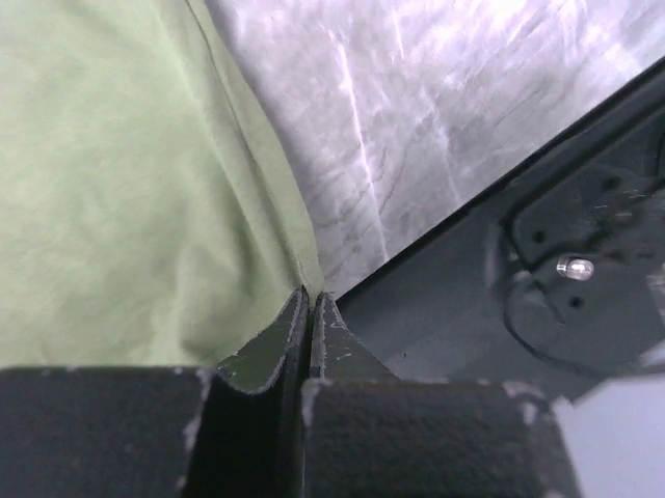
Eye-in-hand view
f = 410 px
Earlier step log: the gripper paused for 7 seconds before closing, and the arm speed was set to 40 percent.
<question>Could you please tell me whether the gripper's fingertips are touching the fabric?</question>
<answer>Yes, the fingertips are pinching the edge of the fabric.</answer>
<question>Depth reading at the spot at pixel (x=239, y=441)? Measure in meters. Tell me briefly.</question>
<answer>The depth is 0.047 m.</answer>
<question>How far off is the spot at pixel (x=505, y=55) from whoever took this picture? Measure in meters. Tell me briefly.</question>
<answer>Roughly 0.172 m from the viewpoint.</answer>
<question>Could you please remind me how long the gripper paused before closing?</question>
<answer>The gripper paused for 7 seconds before closing.</answer>
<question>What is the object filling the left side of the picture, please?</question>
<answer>A light green cloth</answer>
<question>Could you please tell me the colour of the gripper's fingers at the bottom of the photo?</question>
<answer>Black</answer>
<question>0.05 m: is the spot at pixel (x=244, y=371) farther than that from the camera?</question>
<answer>yes</answer>
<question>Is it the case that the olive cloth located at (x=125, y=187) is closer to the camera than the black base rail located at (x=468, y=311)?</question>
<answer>yes</answer>
